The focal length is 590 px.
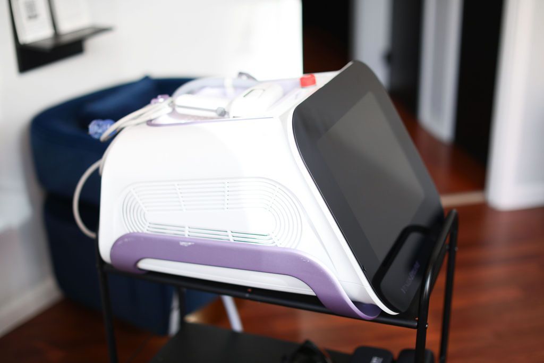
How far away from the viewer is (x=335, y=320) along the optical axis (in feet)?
6.68

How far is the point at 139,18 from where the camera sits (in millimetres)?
2428

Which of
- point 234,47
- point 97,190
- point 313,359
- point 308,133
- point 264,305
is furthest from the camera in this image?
point 234,47

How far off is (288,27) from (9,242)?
154cm

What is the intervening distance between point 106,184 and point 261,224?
296 mm

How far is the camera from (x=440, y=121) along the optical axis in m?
3.59

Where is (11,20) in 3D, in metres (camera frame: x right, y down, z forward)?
(-0.86, -0.54, 1.95)

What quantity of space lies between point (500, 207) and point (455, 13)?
1.18m

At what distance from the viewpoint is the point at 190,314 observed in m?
2.08

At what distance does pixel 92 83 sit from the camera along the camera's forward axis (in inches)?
91.7

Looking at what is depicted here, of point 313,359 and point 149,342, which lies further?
point 149,342

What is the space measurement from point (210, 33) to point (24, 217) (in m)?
1.11

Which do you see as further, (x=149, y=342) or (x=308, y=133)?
(x=149, y=342)

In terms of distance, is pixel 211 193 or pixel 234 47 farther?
pixel 234 47

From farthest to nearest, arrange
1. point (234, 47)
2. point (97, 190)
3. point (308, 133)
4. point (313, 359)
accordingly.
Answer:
point (234, 47) → point (97, 190) → point (313, 359) → point (308, 133)

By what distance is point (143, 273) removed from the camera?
3.65 feet

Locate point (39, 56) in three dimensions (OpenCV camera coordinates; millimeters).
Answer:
(-817, -440, 2057)

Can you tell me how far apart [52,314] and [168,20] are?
1277 mm

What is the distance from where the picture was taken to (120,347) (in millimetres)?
1952

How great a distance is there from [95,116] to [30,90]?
0.31 m

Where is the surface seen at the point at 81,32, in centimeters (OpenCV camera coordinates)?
(-71, -55, 217)

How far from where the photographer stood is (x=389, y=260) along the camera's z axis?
98cm

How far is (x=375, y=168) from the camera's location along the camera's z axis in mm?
1046
